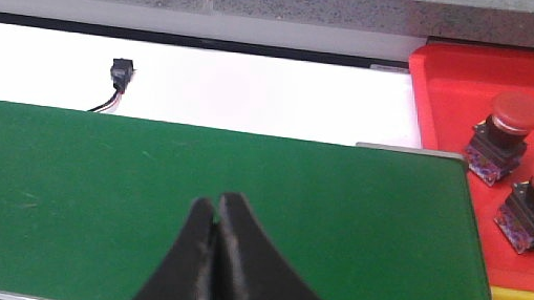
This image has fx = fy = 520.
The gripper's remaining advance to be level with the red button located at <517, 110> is 27 centimetres.
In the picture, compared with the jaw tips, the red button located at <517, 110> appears higher.
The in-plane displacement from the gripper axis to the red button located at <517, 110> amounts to 23 centimetres right and 8 centimetres down.
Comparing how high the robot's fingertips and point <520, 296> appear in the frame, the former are higher.
